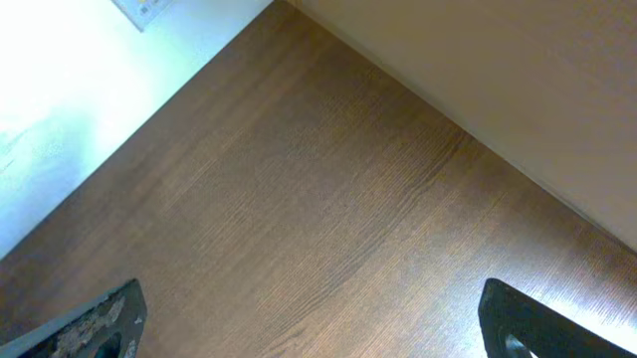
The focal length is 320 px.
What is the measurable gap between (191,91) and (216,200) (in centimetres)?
20.0

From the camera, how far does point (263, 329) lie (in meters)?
0.444

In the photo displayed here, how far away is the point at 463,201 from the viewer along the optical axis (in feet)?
1.505

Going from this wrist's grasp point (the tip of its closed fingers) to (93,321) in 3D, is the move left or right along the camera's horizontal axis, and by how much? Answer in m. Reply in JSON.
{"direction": "left", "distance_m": 0.050}

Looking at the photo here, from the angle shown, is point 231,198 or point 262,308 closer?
point 262,308

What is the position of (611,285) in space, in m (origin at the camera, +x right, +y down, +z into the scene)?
(0.381, 0.139, 0.412)

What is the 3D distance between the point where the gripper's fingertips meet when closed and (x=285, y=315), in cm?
38.6

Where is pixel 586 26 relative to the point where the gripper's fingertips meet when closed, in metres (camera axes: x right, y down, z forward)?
(0.214, -0.155, 0.158)

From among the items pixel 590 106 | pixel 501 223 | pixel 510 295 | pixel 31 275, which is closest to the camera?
pixel 510 295

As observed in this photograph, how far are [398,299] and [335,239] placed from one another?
117 millimetres

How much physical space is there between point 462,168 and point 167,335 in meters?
0.487

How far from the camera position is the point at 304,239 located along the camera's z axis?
469mm

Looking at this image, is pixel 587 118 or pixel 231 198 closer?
pixel 587 118

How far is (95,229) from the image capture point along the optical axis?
20.02 inches

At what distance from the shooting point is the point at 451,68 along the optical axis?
1.330ft

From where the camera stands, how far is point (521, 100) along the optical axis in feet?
1.184

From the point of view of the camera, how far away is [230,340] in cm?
44.5

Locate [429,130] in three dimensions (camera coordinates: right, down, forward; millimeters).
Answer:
(173, -72, 491)

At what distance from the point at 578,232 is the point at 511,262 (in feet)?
0.331

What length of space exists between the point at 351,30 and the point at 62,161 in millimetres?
484

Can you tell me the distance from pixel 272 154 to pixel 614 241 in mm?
487

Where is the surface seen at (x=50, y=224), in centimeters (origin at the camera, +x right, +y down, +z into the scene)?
(-43.1, 7.5, 51.9)

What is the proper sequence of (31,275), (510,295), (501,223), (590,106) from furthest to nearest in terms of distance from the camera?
(31,275) → (501,223) → (590,106) → (510,295)

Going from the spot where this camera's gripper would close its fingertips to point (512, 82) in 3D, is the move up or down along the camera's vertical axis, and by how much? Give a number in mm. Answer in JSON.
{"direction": "up", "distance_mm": 140}

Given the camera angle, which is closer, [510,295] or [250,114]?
[510,295]

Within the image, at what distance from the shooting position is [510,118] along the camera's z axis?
39.7 centimetres

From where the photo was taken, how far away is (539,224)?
1.445ft
